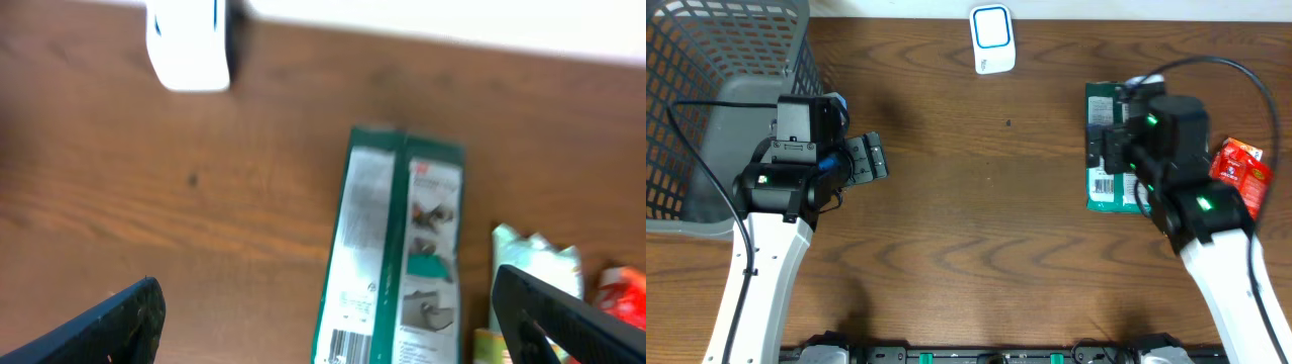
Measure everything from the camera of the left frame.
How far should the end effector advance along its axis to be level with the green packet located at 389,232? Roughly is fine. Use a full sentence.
The forward offset of the green packet located at 389,232 from the gripper's fingertips along the gripper's axis is 21 centimetres.
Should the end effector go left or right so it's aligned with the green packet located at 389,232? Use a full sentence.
From the hand's current position, the green packet located at 389,232 is to the right.
